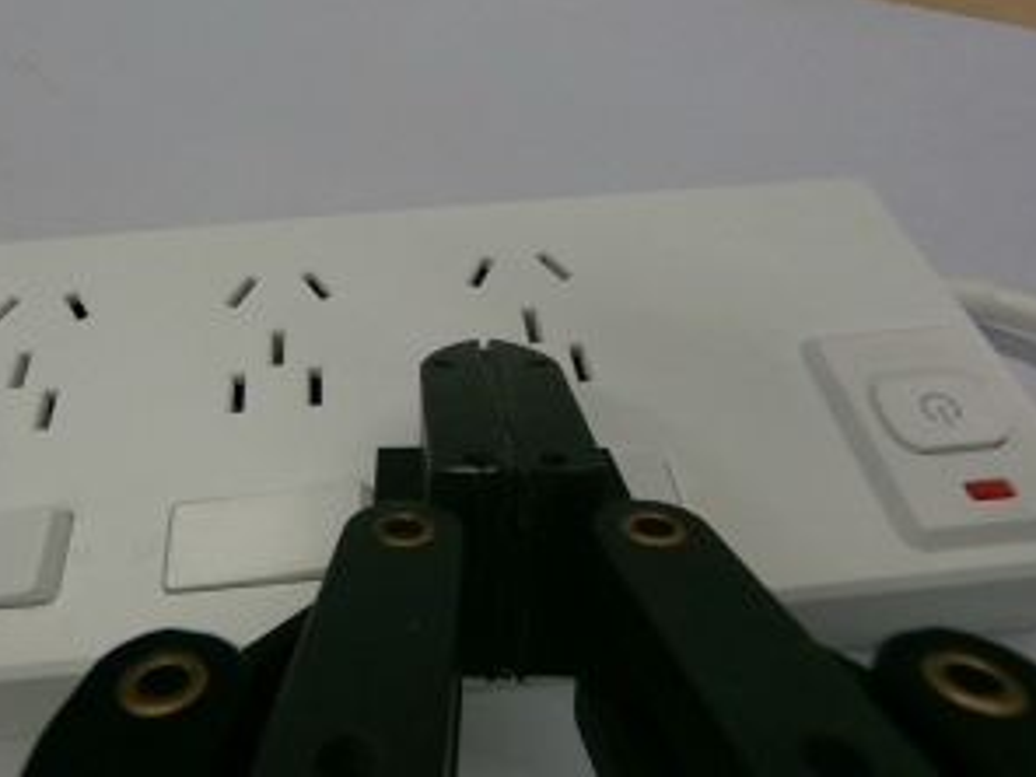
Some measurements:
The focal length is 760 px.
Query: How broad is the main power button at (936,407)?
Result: ~0.019 m
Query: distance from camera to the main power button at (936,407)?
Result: ~0.115 m
